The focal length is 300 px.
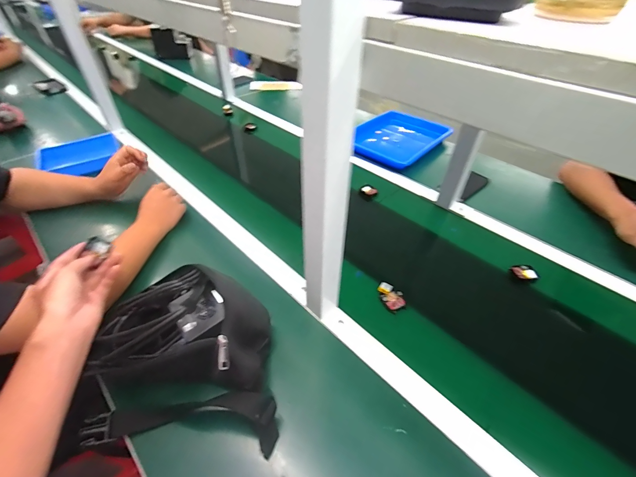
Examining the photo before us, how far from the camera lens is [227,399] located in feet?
1.298

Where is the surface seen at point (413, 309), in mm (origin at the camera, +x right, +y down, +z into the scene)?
(272, 202, 868)

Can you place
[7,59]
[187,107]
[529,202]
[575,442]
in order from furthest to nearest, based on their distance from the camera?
[187,107]
[7,59]
[529,202]
[575,442]

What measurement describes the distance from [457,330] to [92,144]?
44.93 inches

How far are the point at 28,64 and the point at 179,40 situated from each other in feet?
2.426

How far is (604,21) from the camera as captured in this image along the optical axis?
0.820ft

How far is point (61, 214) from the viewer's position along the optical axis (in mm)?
729

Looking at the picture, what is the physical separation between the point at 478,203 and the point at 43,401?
988mm

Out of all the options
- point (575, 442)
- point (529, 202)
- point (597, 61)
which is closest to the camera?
point (597, 61)

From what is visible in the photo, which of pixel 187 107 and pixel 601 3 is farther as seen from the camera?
pixel 187 107

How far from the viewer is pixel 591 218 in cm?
75.7

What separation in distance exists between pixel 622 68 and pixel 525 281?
52.3 cm

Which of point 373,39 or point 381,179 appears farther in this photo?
point 381,179

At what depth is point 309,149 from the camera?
1.053 feet

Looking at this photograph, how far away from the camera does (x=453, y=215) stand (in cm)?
74.1

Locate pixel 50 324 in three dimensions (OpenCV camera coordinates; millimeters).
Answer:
(-300, 97, 342)

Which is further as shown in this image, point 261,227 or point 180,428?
point 261,227

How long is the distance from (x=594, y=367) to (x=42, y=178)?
1.260 m

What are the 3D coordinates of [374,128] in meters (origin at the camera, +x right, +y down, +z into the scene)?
(0.188, -0.369, 1.026)

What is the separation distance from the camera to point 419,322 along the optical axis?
2.839ft

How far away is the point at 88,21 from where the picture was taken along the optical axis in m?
1.828

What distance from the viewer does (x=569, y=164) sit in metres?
0.785

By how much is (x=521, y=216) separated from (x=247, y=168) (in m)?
1.135
